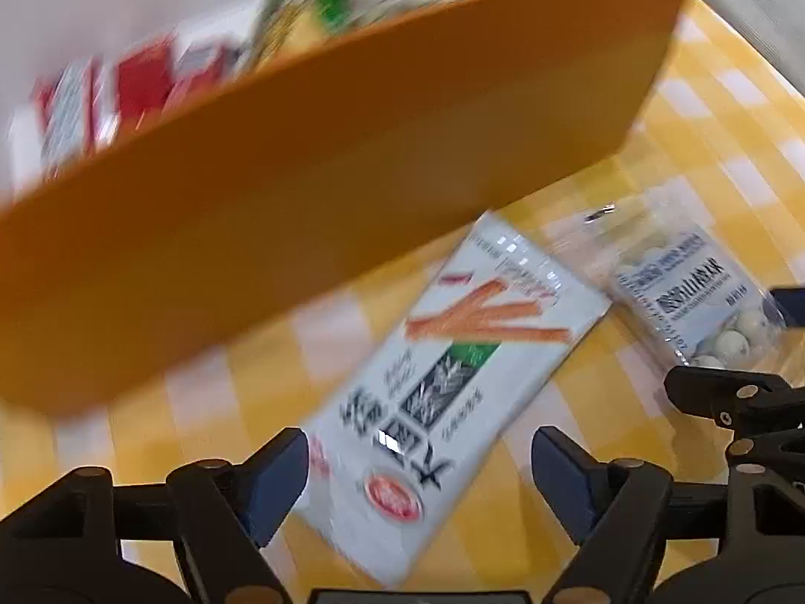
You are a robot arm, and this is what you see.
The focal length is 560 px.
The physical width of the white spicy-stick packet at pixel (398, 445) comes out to 5cm.
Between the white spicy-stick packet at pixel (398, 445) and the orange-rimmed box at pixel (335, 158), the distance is 10cm.
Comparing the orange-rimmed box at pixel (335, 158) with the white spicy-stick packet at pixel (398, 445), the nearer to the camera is the orange-rimmed box.
